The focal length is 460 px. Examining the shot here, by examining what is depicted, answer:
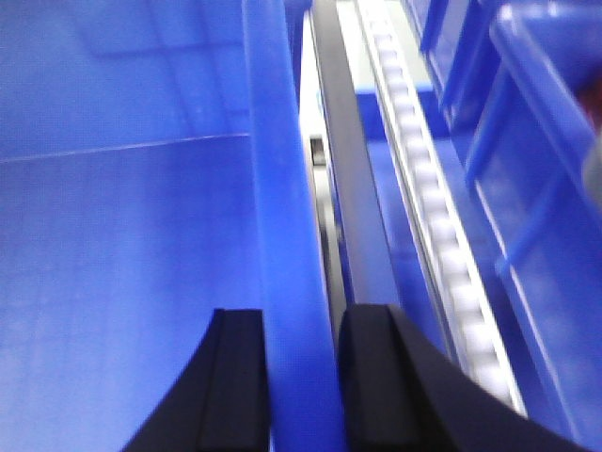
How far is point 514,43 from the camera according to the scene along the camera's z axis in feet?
0.96

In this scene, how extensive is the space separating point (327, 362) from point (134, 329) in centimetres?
20.0

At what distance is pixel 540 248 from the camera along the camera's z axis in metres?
0.32

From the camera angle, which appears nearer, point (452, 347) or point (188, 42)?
point (188, 42)

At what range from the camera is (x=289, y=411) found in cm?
9.2

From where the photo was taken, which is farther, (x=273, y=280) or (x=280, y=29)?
(x=280, y=29)

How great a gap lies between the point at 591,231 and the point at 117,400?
0.899 ft

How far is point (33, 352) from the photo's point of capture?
26.9 centimetres

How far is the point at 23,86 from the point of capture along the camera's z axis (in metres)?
0.28

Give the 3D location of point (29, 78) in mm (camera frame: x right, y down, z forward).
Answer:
(-157, -76, 272)

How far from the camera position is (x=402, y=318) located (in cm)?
10.3

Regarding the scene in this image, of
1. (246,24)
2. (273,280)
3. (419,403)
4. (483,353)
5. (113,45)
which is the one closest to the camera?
(419,403)

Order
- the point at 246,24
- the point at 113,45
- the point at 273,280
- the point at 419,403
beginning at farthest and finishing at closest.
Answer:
the point at 113,45
the point at 246,24
the point at 273,280
the point at 419,403

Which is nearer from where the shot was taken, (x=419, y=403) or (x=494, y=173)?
(x=419, y=403)

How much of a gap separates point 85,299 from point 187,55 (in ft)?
0.51

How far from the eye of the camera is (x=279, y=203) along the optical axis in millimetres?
126

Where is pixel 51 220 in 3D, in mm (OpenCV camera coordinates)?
(-160, 7, 302)

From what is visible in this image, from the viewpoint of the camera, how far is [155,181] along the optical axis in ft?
1.04

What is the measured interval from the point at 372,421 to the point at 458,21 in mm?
440

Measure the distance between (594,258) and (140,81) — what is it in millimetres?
281

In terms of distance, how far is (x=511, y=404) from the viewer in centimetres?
32.5

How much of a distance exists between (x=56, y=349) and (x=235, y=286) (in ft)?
0.35

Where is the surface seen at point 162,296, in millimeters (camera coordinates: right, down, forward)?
(-81, 51, 276)
